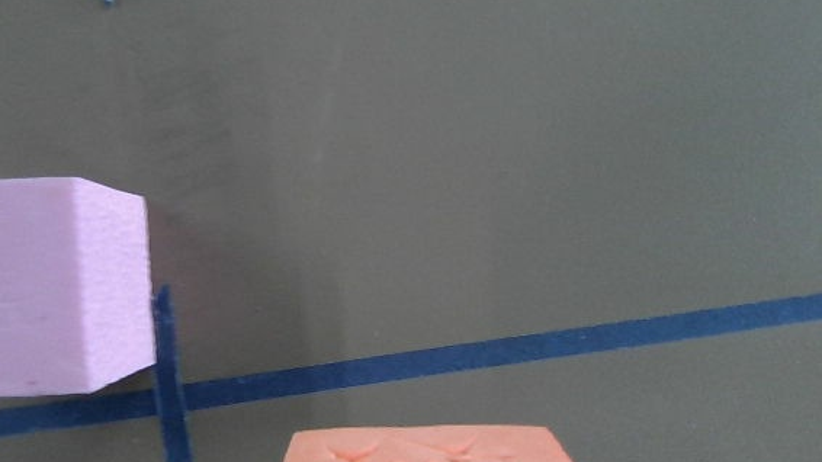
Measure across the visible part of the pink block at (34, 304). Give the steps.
Physical size: about 5.4 cm
Endpoints: (30, 179), (37, 394)
Apparent size = sqrt((37 - 30)^2 + (394 - 179)^2) = 215 px
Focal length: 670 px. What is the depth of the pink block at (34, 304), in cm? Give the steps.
Distance = focal length * physical size / apparent size = 670 * 5.4 / 215 = 16.8 cm
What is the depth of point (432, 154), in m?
0.23
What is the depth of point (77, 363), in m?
0.17
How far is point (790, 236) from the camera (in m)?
0.24
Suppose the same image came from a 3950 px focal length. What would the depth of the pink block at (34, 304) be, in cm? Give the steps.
Distance = focal length * physical size / apparent size = 3950 * 5.4 / 215 = 99.2 cm
